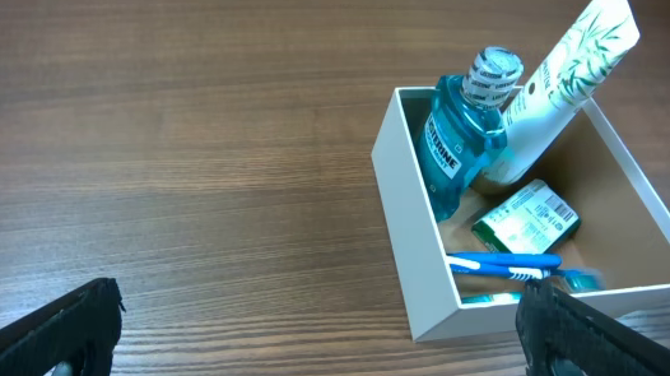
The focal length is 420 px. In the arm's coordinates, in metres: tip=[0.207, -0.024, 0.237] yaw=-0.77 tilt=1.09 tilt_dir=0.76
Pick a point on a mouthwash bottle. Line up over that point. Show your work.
Mouthwash bottle: at (464, 139)
Going straight down, the gripper lands: below the image
Gap right in the image ~ 0.118 m
Gap up in the image ~ 0.159 m
Image right, in the arm's axes = (cos(yaw), sin(yaw)) = (cos(-0.77), sin(-0.77)) = (0.718, -0.696)
Image up, in the arm's axes = (-sin(yaw), cos(yaw)) = (0.696, 0.718)
Move = gap right * image right + gap up * image up = 0.118 * (0.718, -0.696) + 0.159 * (0.696, 0.718) = (0.195, 0.032) m
Goal = tip + move = (0.207, -0.024) + (0.195, 0.032) = (0.402, 0.008) m
Length of the move = sqrt(0.195**2 + 0.032**2) = 0.198 m
Lined up before the move (within 0.02 m)? 0.198 >= 0.02, so no
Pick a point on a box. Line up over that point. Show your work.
Box: at (628, 242)
Going straight down, the gripper lands: below the image
Gap right in the image ~ 0.273 m
Gap up in the image ~ 0.112 m
Image right, in the arm's axes = (cos(yaw), sin(yaw)) = (cos(-0.77), sin(-0.77)) = (0.718, -0.696)
Image up, in the arm's axes = (-sin(yaw), cos(yaw)) = (0.696, 0.718)
Move = gap right * image right + gap up * image up = 0.273 * (0.718, -0.696) + 0.112 * (0.696, 0.718) = (0.274, -0.110) m
Goal = tip + move = (0.207, -0.024) + (0.274, -0.110) = (0.481, -0.134) m
Length of the move = sqrt(0.274**2 + (-0.110)**2) = 0.295 m
Lined up before the move (within 0.02 m)? 0.295 >= 0.02, so no
